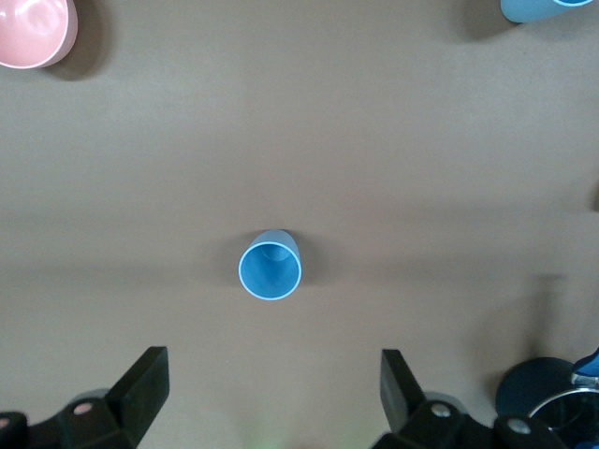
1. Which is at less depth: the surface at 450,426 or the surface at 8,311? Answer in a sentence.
Measured from the camera, the closer of the surface at 450,426 and the surface at 8,311 is the surface at 450,426.
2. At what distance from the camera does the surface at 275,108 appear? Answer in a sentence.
The distance from the camera to the surface at 275,108 is 0.503 m.
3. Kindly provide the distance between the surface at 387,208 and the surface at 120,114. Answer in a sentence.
Measured point to point, the surface at 387,208 and the surface at 120,114 are 0.406 m apart.
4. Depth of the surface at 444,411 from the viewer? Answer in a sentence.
Along the camera's viewing axis, the surface at 444,411 is 0.102 m out.
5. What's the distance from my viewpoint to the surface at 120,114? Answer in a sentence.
In this image, the depth of the surface at 120,114 is roughly 0.508 m.
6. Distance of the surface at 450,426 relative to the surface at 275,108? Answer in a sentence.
In the real scene, the surface at 275,108 and the surface at 450,426 are separated by 0.467 m, point to point.
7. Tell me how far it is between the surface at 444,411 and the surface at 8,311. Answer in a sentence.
From the surface at 444,411 to the surface at 8,311 it is 0.720 m.
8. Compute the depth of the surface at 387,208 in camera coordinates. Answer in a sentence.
Relative to the camera, the surface at 387,208 sits at a depth of 0.536 m.
